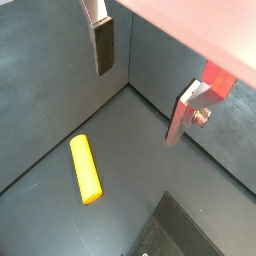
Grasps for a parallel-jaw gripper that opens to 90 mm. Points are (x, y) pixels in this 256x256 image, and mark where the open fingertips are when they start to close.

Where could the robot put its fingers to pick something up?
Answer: [[71, 176], [99, 161]]

